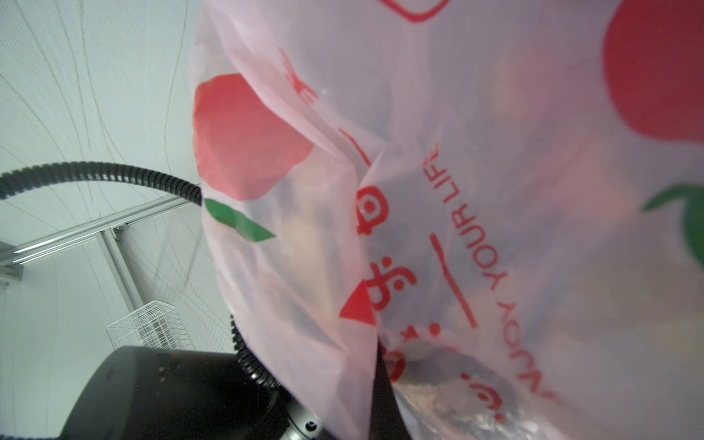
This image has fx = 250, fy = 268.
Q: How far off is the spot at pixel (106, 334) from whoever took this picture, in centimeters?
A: approx. 55.7 centimeters
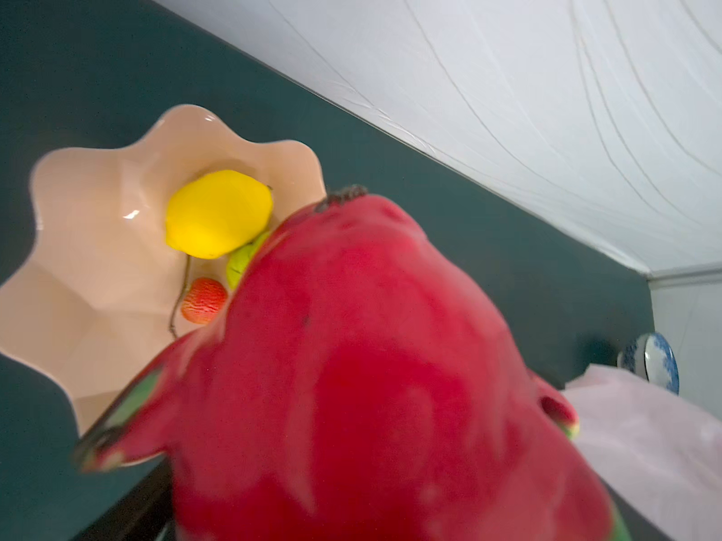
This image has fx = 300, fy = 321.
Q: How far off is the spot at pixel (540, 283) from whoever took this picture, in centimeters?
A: approx. 51.1 centimeters
